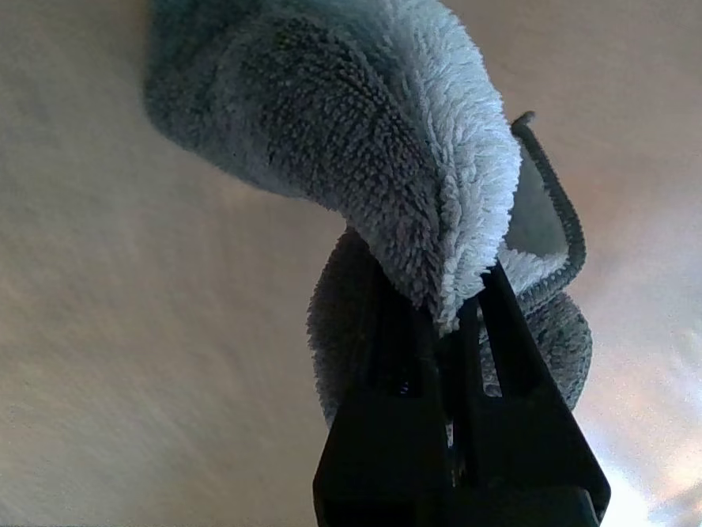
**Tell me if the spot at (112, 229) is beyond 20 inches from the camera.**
no

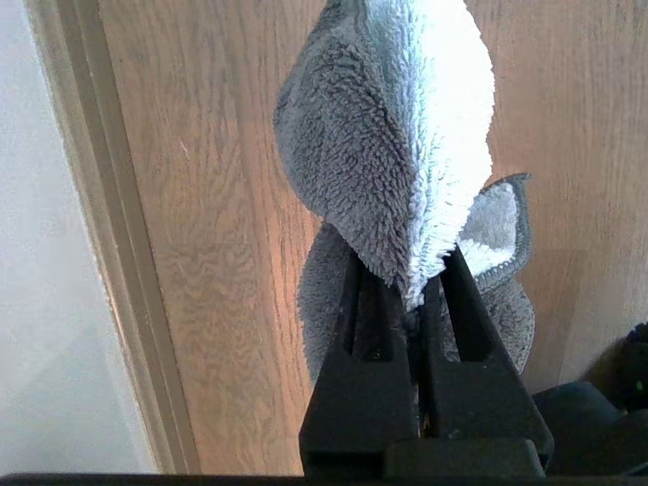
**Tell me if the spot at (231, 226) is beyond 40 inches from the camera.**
no

